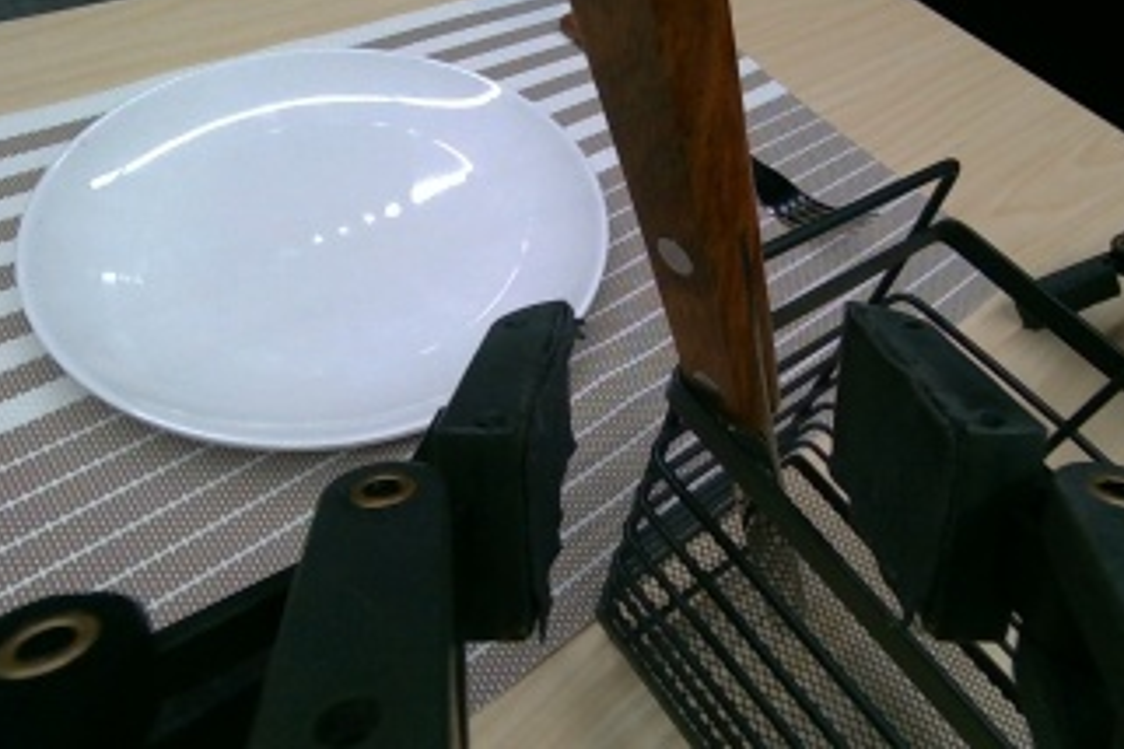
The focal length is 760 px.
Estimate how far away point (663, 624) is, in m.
0.206
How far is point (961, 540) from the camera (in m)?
0.075
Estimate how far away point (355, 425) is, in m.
0.231
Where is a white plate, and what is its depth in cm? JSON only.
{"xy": [295, 222], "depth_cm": 29.0}
